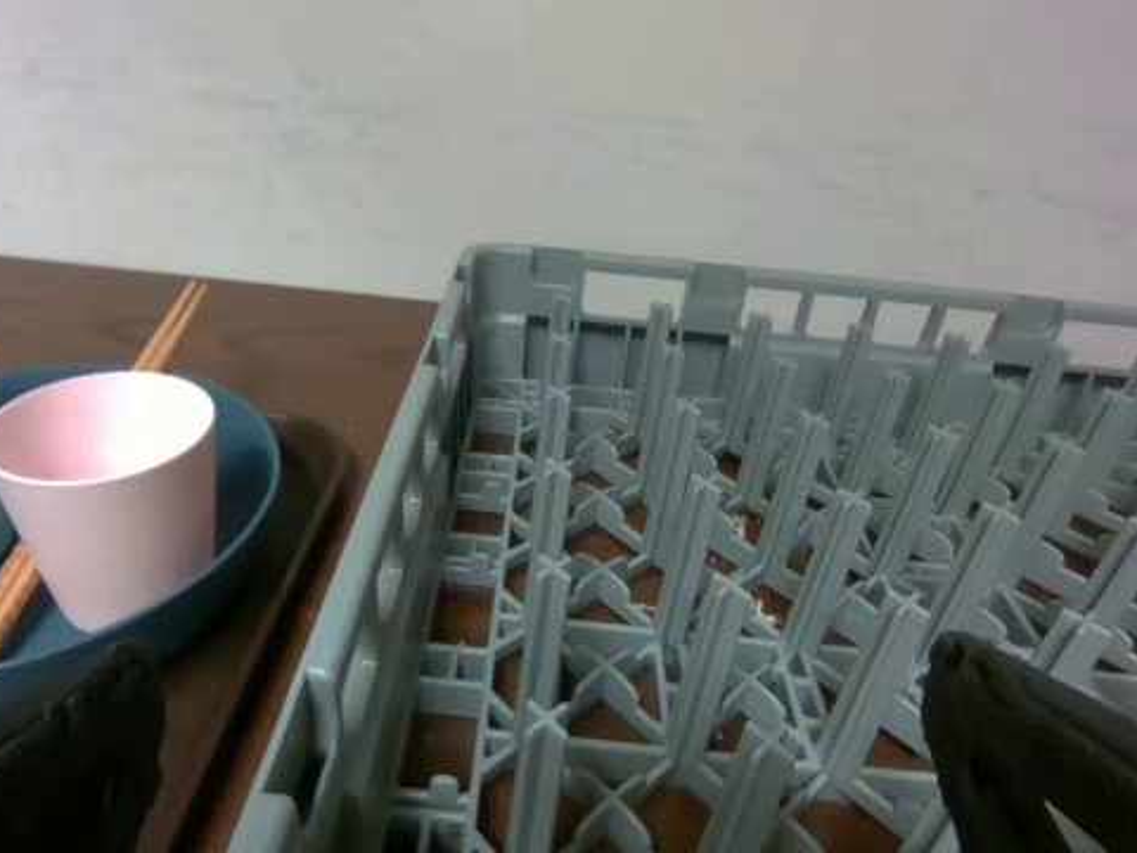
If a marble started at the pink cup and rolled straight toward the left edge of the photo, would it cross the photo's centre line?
no
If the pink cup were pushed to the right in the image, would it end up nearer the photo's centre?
yes
